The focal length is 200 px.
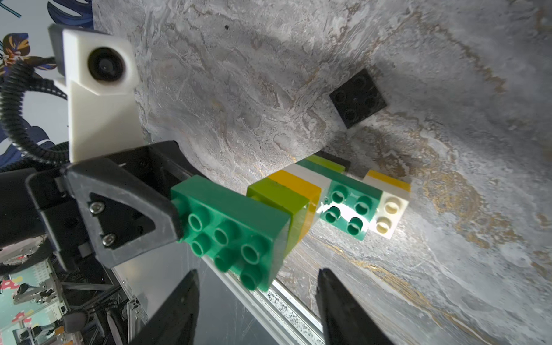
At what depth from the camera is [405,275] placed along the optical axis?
0.195 meters

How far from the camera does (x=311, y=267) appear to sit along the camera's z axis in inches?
9.74

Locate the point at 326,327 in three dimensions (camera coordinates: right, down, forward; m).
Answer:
(0.021, 0.061, 0.091)

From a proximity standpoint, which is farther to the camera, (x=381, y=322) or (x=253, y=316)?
(x=253, y=316)

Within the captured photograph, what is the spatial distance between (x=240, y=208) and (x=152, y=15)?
0.360 m

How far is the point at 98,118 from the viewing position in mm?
123

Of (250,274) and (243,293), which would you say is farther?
(243,293)

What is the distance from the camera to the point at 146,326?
0.063 metres

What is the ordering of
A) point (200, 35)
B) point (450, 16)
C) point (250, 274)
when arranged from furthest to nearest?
point (200, 35), point (450, 16), point (250, 274)

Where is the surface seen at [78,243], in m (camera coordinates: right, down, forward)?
(-0.134, 0.045, 0.130)

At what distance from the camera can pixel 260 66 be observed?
222 millimetres

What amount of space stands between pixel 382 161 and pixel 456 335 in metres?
0.146

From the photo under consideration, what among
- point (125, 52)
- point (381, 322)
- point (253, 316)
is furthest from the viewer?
point (253, 316)

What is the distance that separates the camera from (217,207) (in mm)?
99

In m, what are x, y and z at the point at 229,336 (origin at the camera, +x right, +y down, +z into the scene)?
(-0.085, 0.274, 0.370)

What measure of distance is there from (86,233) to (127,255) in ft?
0.133

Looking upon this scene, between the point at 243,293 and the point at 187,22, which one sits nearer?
the point at 187,22

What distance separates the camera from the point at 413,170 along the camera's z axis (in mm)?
173

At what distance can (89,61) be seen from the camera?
0.112 meters

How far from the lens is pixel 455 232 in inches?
6.65

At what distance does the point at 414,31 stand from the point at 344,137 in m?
0.085

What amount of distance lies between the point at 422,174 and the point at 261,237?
147mm

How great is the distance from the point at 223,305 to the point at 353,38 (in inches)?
15.89
